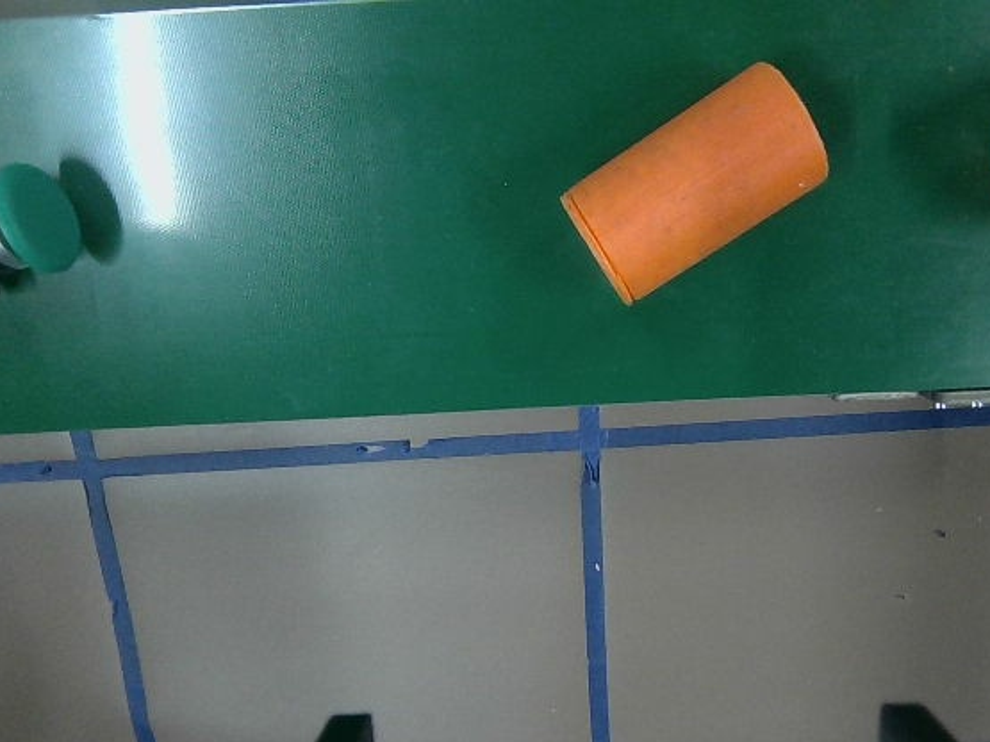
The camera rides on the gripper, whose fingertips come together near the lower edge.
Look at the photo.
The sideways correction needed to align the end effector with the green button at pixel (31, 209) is 195 mm left.
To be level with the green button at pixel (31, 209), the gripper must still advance 139 mm.
